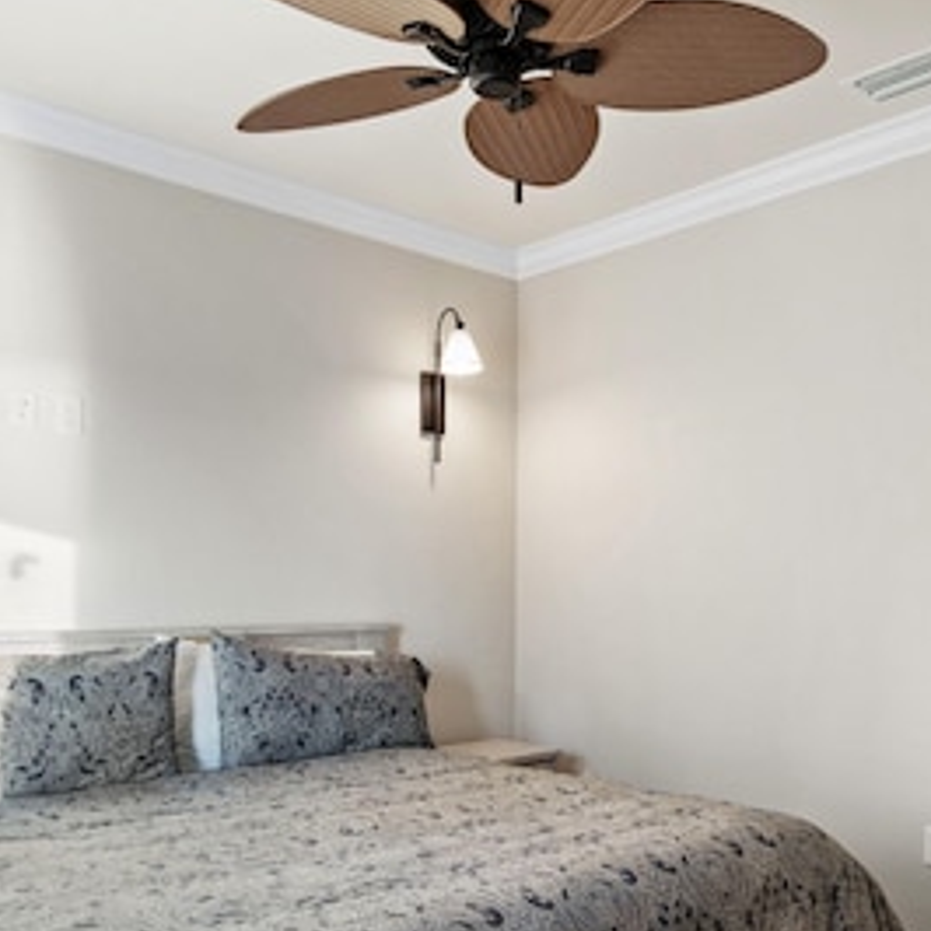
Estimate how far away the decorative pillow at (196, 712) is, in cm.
310.0
